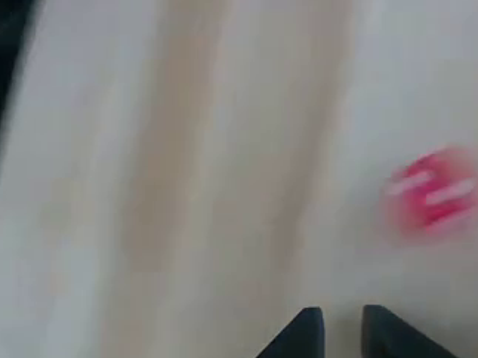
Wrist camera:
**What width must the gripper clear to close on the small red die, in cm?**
2.0

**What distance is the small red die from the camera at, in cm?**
10.7

